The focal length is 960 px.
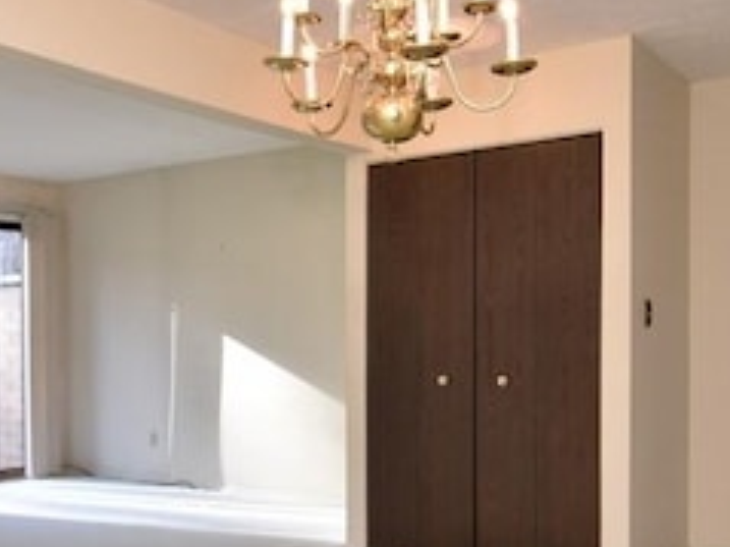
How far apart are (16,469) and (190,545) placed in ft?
10.6

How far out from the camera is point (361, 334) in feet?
17.2

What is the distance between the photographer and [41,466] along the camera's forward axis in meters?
7.79

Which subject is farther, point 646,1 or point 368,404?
point 368,404

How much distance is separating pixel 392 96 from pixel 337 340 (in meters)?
4.39

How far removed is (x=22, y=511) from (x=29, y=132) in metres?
2.50

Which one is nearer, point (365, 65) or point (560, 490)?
point (365, 65)

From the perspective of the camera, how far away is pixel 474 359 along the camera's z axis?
4.87 m

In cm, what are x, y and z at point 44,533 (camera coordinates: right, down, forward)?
(-191, 154, 545)

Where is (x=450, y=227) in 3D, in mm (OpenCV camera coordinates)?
(415, -220, 4986)

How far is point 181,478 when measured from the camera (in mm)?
7418

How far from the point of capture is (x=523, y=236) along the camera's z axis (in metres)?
4.77

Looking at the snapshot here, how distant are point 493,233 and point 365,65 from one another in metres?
2.41

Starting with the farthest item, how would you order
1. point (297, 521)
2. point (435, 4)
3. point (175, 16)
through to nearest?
point (297, 521)
point (175, 16)
point (435, 4)

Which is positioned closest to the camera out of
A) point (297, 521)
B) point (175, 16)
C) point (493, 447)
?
point (175, 16)

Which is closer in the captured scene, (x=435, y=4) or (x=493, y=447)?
(x=435, y=4)

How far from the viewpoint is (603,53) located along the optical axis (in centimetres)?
462

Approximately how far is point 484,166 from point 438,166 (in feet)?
0.81

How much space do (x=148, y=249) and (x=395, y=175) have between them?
3222 millimetres

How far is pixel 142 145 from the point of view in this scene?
265 inches

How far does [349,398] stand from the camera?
5.28m

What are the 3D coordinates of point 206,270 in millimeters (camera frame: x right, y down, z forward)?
(-1251, -14, 7422)

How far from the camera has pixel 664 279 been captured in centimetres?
498
